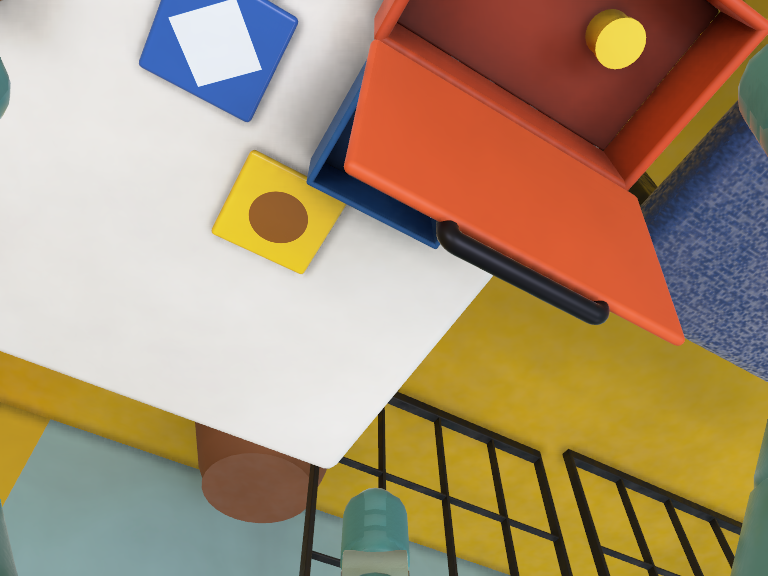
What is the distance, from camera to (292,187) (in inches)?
21.00

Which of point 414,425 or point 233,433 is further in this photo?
point 414,425

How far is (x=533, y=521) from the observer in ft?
6.741

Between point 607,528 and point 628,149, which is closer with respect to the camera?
point 628,149

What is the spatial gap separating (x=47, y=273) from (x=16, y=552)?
1207mm

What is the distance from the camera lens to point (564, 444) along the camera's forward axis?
1.842 metres

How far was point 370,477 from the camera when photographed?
6.293ft

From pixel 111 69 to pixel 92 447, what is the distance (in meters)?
1.533

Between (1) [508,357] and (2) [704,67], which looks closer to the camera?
(2) [704,67]

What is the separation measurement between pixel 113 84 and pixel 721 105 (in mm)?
1183

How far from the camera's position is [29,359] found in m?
0.652

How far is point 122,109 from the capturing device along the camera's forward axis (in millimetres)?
502

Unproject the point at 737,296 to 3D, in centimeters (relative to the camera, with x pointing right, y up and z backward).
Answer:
(33.7, -0.8, -61.4)

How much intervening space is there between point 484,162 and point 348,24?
17.1cm

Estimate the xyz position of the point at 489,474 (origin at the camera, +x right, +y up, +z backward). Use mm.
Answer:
(314, -555, -1916)

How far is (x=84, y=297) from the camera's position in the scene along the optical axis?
0.607 meters

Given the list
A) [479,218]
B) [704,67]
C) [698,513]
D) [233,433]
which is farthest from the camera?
[698,513]

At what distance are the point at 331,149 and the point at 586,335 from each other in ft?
4.179

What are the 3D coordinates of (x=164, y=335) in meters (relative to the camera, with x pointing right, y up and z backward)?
(-0.216, -0.047, -0.635)

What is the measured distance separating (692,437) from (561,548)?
0.539 m

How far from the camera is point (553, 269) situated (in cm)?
34.2

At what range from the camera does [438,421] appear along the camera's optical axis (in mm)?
1716

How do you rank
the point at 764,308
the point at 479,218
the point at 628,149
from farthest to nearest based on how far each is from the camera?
the point at 764,308
the point at 628,149
the point at 479,218
